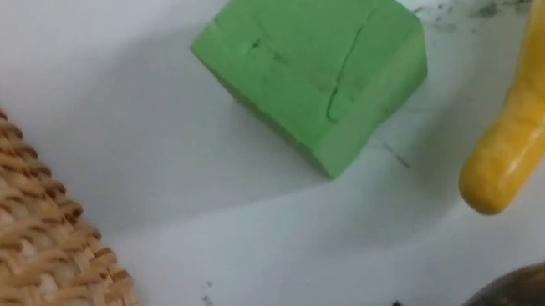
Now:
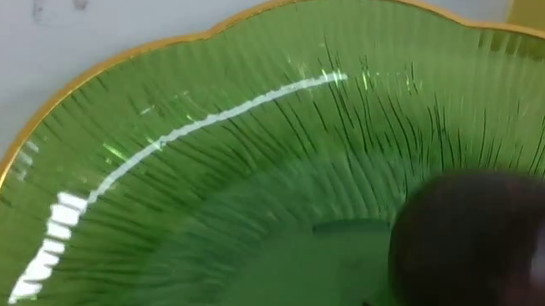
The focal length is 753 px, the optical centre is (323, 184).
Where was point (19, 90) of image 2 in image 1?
out of view
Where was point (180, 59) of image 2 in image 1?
out of view
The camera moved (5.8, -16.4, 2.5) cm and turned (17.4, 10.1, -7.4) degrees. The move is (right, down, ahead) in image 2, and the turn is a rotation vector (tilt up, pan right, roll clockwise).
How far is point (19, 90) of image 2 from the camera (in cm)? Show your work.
Match in image 1: out of view, so can't triangulate
Estimated depth ~ 28.9 cm
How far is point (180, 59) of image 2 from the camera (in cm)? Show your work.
Match in image 1: out of view, so can't triangulate
Estimated depth ~ 24.7 cm
